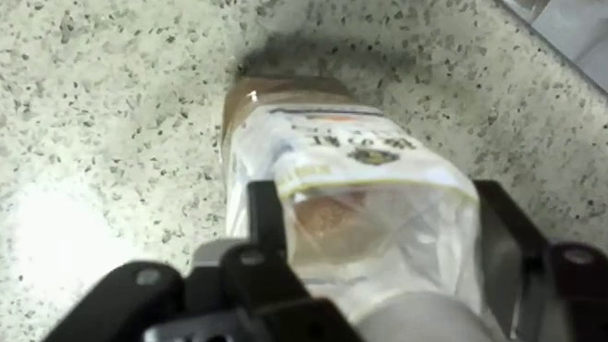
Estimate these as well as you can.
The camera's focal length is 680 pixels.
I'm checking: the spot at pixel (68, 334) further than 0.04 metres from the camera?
Yes
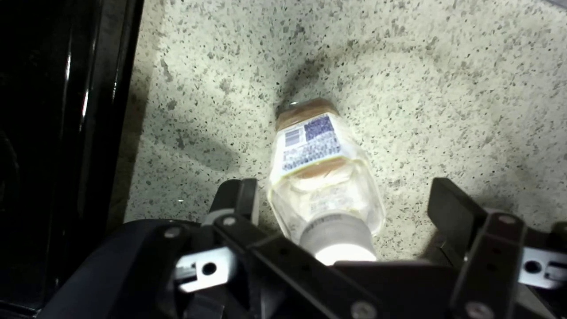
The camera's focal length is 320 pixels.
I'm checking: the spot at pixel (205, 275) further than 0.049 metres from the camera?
Yes
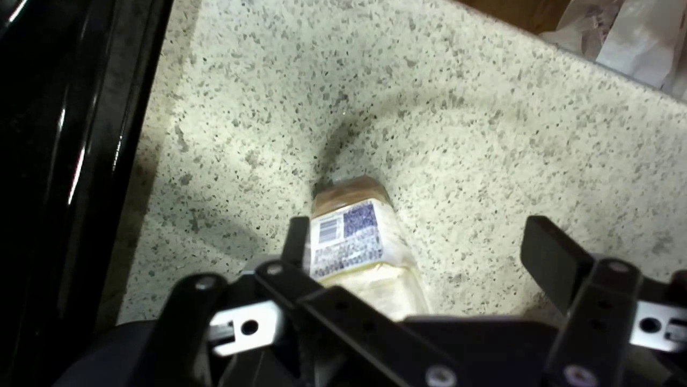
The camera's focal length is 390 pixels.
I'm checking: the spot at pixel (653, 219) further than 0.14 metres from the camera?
Yes
